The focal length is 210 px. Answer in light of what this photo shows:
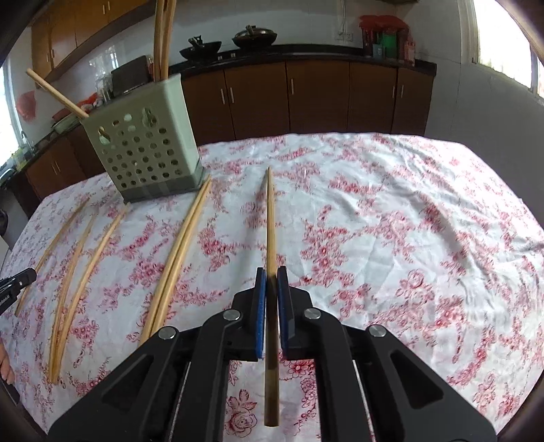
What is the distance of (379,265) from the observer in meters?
0.154

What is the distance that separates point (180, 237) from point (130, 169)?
0.124m

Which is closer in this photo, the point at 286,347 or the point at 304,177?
the point at 286,347

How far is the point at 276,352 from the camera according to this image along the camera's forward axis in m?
0.085

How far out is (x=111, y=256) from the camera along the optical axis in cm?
18.4

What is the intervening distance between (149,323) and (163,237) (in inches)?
3.78

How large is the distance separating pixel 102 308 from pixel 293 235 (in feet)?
0.658

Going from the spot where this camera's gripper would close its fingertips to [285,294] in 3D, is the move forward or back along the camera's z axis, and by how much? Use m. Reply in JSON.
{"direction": "back", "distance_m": 0.041}

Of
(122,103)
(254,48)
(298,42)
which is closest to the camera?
(122,103)

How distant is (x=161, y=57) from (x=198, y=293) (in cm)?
21.2

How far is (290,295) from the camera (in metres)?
0.087

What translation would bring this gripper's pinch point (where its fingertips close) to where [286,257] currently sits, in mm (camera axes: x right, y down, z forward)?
(11, -7, 42)

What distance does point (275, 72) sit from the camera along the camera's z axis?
3.393 ft

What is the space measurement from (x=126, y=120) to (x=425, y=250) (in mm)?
331

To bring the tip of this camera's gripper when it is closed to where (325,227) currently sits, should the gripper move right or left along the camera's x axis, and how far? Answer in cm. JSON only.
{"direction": "right", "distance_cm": 4.8}

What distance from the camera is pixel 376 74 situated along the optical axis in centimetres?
100.7

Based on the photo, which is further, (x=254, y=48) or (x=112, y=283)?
(x=254, y=48)

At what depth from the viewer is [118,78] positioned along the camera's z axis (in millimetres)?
1198

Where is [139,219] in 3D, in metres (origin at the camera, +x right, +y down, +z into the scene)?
(-0.164, -0.002, 0.224)

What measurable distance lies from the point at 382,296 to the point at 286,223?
109 millimetres

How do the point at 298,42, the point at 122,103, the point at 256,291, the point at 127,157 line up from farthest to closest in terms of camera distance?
the point at 298,42 → the point at 127,157 → the point at 122,103 → the point at 256,291

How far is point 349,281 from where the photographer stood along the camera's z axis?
0.149 metres

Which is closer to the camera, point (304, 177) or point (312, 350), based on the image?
point (312, 350)

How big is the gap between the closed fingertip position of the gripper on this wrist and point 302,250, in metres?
0.053

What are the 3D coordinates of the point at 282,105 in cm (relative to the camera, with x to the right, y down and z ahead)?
(6.8, -73.3, 119.4)

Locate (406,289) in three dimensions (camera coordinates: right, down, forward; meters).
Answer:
(0.106, 0.055, 0.135)

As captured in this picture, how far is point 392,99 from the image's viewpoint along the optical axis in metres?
1.120
